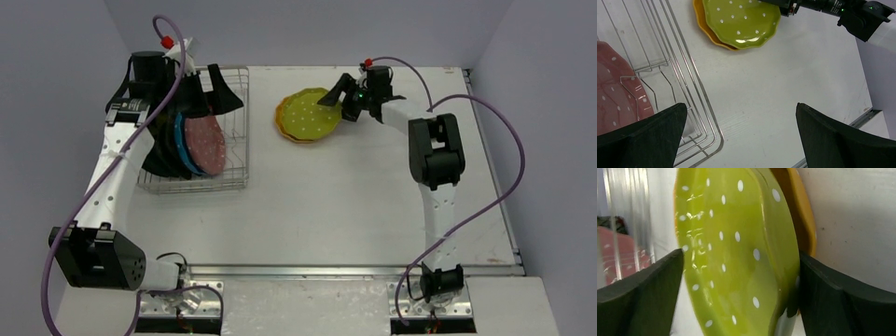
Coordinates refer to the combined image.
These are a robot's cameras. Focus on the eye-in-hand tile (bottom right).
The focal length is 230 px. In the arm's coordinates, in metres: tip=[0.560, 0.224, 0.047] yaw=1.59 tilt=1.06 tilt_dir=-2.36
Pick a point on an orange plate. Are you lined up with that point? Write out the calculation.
Orange plate: pixel (801, 207)
Going straight down, the gripper lands at: (756, 250)
Offset right in the image ~ 0.028 m
Offset up in the image ~ 0.031 m
Image right, in the arm's axes = (cos(yaw), sin(yaw)) = (cos(1.59), sin(1.59)) = (-0.019, 1.000)
Image up, in the arm's axes = (-sin(yaw), cos(yaw)) = (-1.000, -0.019)
Move = offset right * image right + offset up * image up = 0.028 * (-0.019, 1.000) + 0.031 * (-1.000, -0.019) = (-0.032, 0.027) m
Goal = tip + move = (0.560, 0.224) + (-0.032, 0.027) = (0.528, 0.251) m
Distance to move = sqrt((-0.032)**2 + 0.027**2) = 0.042 m
Lined up (within 0.02 m)? 0.042 >= 0.02, so no
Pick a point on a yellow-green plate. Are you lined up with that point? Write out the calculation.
Yellow-green plate: pixel (731, 247)
Going straight down, the gripper lands at: (756, 250)
Offset right in the image ~ -0.036 m
Offset up in the image ~ -0.007 m
Image right, in the arm's axes = (cos(yaw), sin(yaw)) = (cos(1.59), sin(1.59)) = (-0.019, 1.000)
Image up, in the arm's axes = (-sin(yaw), cos(yaw)) = (-1.000, -0.019)
Move = offset right * image right + offset up * image up = -0.036 * (-0.019, 1.000) + (-0.007) * (-1.000, -0.019) = (0.008, -0.036) m
Goal = tip + move = (0.560, 0.224) + (0.008, -0.036) = (0.568, 0.188) m
Distance to move = sqrt(0.008**2 + (-0.036)**2) = 0.037 m
Lined up (within 0.02 m)? 0.037 >= 0.02, so no
